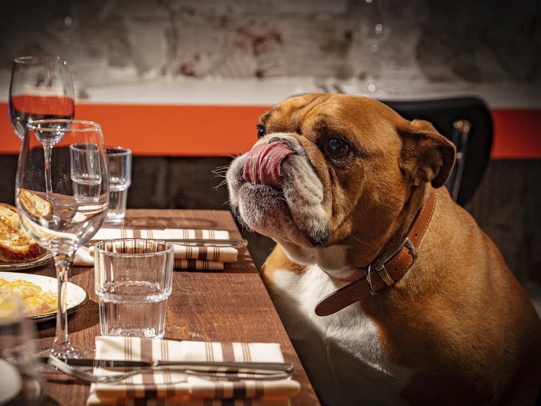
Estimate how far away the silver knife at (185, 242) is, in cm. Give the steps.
Edges: (90, 243), (247, 243)
True span across the line of sight ≈ 31.7 cm
Apparent span = 247 - 90 = 157 px
Focal length ≈ 630 px
Depth = focal length · true span / apparent span = 630 · 31.7 / 157 = 127.2 cm
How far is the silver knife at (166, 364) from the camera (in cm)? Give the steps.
Edges: (66, 362), (293, 369)
True span across the line of sight ≈ 26.5 cm
Apparent span = √((293 - 66)² + (369 - 362)²) = 227 px
Depth = focal length · true span / apparent span = 630 · 26.5 / 227 = 73.5 cm
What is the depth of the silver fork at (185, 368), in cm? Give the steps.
Edges: (47, 362), (291, 371)
True span across the line of sight ≈ 27.9 cm
Apparent span = √((291 - 47)² + (371 - 362)²) = 244 px
Depth = focal length · true span / apparent span = 630 · 27.9 / 244 = 72.0 cm
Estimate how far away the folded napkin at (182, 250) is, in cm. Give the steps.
Edges: (79, 247), (238, 252)
True span across the line of sight ≈ 31.0 cm
Apparent span = √((238 - 79)² + (252 - 247)²) = 159 px
Depth = focal length · true span / apparent span = 630 · 31.0 / 159 = 122.8 cm
